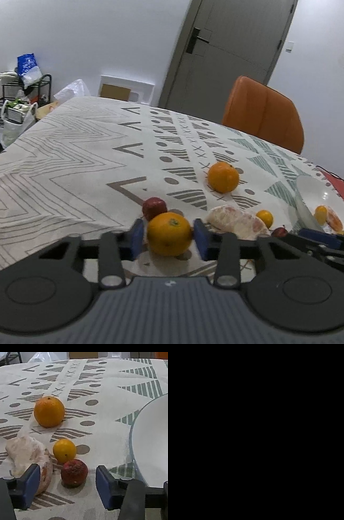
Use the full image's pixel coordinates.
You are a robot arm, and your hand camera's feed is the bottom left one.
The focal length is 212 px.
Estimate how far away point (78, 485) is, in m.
0.190
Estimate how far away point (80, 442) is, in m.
0.242
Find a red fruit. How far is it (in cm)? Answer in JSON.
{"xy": [74, 471], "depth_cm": 18.7}
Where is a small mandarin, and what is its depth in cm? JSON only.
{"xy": [64, 450], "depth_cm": 21.3}
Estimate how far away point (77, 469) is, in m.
0.188
